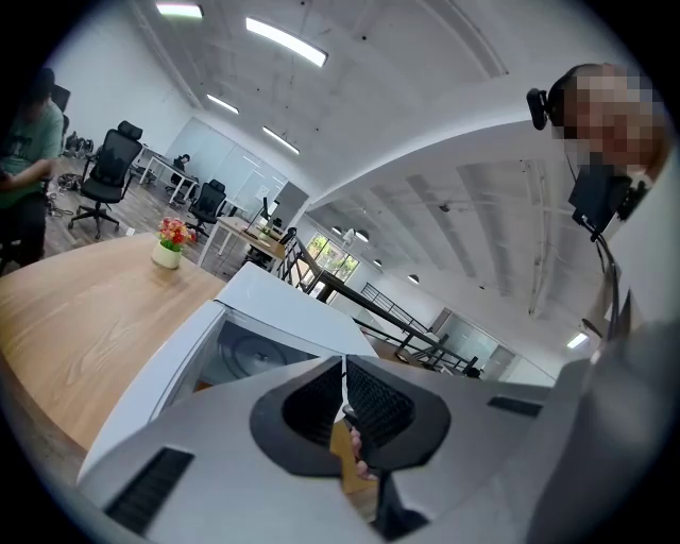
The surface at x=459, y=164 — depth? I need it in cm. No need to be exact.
roughly 77 centimetres
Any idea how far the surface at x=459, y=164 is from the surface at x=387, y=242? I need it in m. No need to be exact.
roughly 5.29 metres
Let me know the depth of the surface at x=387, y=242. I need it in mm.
roughly 5940 millimetres
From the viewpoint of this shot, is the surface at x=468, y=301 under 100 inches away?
no
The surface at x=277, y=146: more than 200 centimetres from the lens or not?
yes
